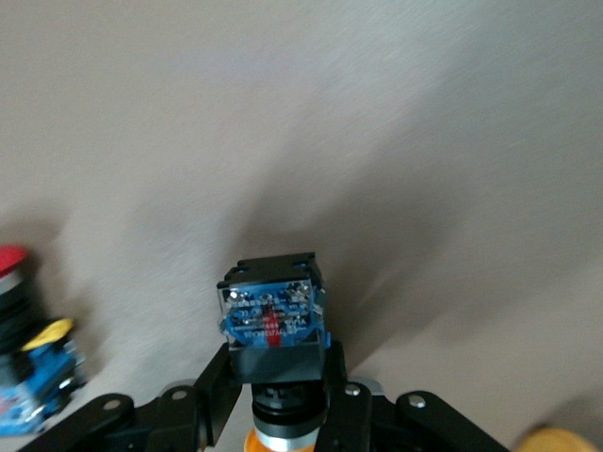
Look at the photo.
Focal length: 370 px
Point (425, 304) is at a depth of 5.8 inches.
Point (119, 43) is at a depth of 5.3 inches.
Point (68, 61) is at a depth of 5.5 inches.
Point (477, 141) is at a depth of 5.1 inches.
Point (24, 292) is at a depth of 5.8 inches.
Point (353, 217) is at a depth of 5.6 inches.
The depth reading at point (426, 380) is 6.2 inches.
